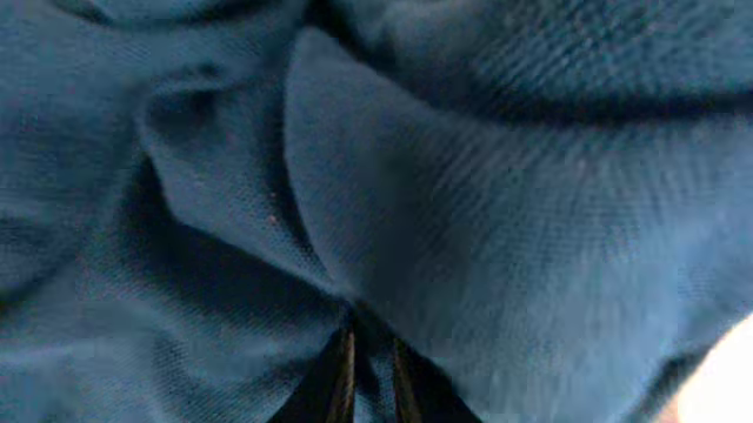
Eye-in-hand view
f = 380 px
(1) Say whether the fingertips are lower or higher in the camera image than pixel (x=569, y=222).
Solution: lower
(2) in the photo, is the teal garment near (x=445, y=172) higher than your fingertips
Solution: yes
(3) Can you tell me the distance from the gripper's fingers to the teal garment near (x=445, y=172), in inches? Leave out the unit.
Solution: 2.0
